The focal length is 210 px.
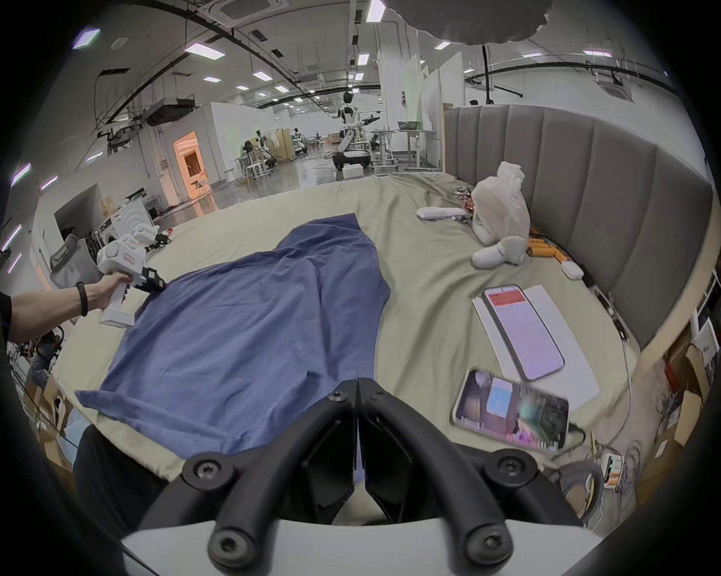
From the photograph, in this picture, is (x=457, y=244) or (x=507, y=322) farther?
(x=457, y=244)

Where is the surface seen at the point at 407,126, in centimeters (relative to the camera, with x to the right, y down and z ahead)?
(77.8, -270.6, 285.3)

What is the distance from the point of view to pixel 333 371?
0.797 ft

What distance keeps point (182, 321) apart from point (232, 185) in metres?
6.411

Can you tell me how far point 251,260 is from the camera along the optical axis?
45.4 cm

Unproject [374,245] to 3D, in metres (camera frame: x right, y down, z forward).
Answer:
(0.029, -0.090, 0.432)

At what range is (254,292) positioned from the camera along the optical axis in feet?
1.221

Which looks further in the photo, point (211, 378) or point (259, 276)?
point (259, 276)

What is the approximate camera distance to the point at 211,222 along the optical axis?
817 millimetres

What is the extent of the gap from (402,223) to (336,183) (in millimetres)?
579

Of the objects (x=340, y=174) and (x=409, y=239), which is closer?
(x=409, y=239)

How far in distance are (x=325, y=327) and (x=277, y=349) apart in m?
0.074

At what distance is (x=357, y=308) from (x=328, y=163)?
17.690 ft

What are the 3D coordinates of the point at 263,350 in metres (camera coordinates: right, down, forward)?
(-0.135, 0.086, 0.269)

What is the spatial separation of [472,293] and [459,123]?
32.82 inches

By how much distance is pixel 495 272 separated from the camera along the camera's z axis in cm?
34.9

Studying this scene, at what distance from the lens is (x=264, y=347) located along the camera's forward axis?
27.4 centimetres

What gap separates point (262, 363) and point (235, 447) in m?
0.116

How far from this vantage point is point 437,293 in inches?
12.76

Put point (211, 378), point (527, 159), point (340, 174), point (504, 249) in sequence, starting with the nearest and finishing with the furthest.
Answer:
point (211, 378), point (504, 249), point (527, 159), point (340, 174)

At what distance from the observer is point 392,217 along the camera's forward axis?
552 millimetres

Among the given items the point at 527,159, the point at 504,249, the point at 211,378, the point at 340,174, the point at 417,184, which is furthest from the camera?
the point at 340,174

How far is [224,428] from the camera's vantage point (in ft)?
0.612
